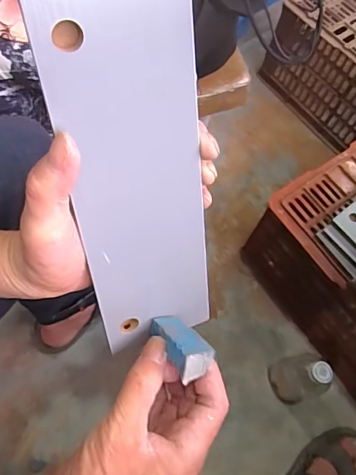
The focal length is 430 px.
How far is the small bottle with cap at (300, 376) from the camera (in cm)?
70.7
